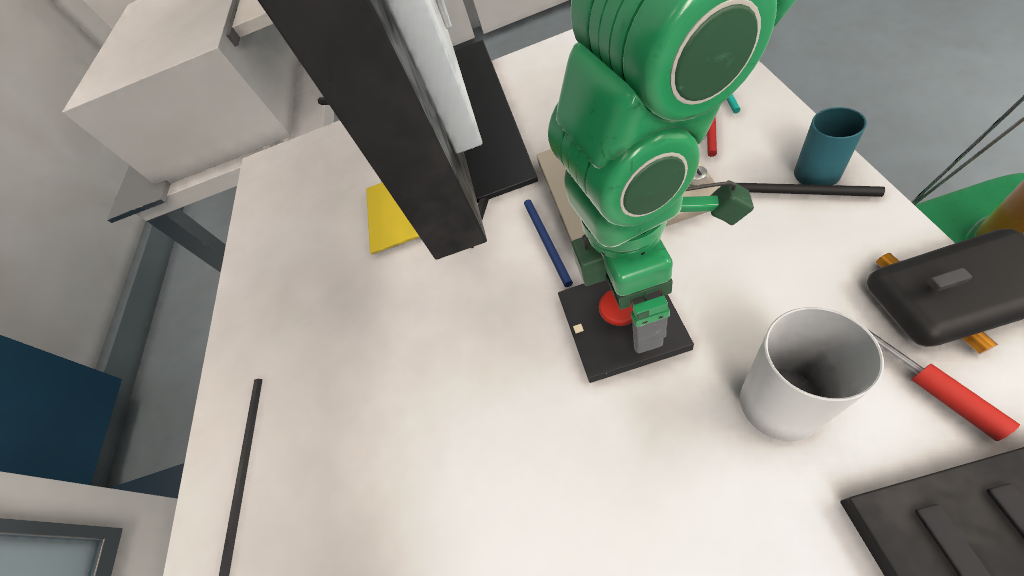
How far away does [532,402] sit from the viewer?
1.661 feet

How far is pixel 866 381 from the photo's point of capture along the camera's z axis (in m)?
0.337

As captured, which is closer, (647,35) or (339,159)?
(647,35)

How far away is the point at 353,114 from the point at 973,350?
579mm

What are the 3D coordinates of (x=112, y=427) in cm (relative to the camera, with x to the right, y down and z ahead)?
(-143.3, 50.1, 160.4)

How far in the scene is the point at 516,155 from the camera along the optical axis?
71.5 centimetres

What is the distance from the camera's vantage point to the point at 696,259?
548 millimetres

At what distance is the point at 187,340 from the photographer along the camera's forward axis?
1.788m

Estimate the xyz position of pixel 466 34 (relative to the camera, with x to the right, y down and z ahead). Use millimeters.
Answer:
(-244, -1357, 2394)

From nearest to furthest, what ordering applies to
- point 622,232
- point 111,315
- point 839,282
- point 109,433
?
point 622,232
point 839,282
point 109,433
point 111,315

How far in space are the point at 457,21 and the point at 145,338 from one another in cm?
207.4

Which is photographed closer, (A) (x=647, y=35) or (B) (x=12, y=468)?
(A) (x=647, y=35)

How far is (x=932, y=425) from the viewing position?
402mm

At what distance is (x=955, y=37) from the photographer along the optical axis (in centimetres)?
160.7

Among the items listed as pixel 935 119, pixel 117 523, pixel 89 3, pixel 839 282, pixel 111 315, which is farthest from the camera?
pixel 89 3

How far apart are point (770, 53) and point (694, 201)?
1.912m

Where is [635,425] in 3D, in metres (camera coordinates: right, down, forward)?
(0.129, 0.143, 0.465)

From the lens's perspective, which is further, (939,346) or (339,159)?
(339,159)

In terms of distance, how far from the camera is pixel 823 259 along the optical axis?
50.8cm

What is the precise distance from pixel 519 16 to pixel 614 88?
251.7 centimetres

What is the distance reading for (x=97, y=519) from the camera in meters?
0.805

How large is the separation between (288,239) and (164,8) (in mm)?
1088

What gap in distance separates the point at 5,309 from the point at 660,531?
2073 millimetres
